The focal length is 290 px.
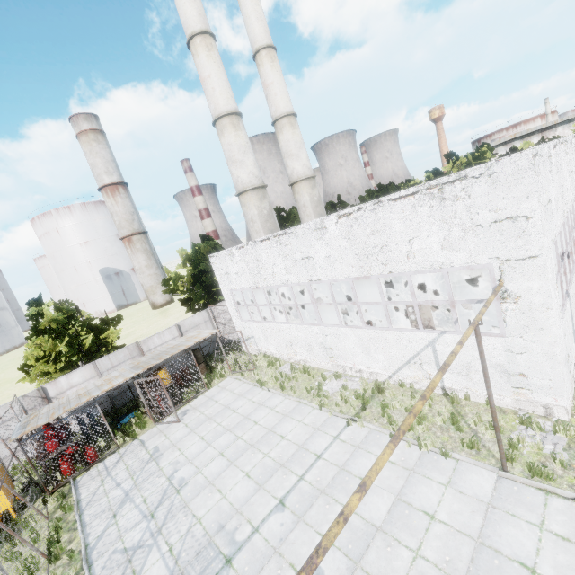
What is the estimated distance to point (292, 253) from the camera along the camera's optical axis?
14648 mm

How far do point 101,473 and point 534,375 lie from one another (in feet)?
59.6

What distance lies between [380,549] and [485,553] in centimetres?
228

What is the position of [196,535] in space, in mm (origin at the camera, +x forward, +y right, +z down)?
(8984, -2850, 7763)

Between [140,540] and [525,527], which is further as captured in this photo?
[140,540]

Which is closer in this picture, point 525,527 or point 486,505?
point 525,527

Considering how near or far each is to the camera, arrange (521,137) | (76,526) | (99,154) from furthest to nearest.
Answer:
(99,154) → (521,137) → (76,526)

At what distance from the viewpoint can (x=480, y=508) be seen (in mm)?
7188

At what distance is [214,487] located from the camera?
1061cm

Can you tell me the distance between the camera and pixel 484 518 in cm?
700

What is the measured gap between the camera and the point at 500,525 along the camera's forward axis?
22.2ft

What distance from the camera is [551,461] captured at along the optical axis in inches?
306

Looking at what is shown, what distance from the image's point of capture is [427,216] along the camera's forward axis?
9414mm

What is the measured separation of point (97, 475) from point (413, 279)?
55.1 feet

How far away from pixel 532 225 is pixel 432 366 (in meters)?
6.05

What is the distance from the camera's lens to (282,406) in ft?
46.2

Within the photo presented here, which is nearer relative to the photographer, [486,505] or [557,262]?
[486,505]

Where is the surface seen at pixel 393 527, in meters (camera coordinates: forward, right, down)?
(7.44, 2.76, 6.22)

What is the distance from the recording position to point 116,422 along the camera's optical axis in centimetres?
1764

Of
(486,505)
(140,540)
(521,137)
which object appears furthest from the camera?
(521,137)

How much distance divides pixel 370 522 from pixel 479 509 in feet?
8.94

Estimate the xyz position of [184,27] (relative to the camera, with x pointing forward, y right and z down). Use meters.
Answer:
(23.03, -8.24, -20.84)

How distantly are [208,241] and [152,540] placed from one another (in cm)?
2175
